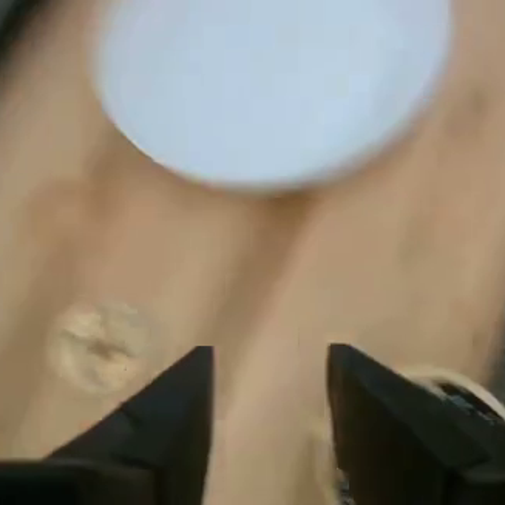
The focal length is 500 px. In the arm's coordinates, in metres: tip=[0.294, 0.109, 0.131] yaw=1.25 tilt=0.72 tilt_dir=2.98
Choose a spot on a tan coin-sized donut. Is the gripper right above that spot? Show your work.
Tan coin-sized donut: pixel (102, 343)
Where the gripper would land: (291, 426)
Gap right in the image ≈ -0.093 m
Gap up in the image ≈ 0.042 m
Image right, in the arm's axes = (cos(yaw), sin(yaw)) = (cos(1.25), sin(1.25)) = (0.315, 0.949)
Image up, in the arm's axes = (-sin(yaw), cos(yaw)) = (-0.949, 0.315)
Move = gap right * image right + gap up * image up = -0.093 * (0.315, 0.949) + 0.042 * (-0.949, 0.315) = (-0.069, -0.075) m
Target = tip + move = (0.294, 0.109) + (-0.069, -0.075) = (0.225, 0.034) m
Distance to move = sqrt((-0.069)^2 + (-0.075)^2) = 0.102 m
Lined up (within 0.02 m)? 0.102 >= 0.02, so no
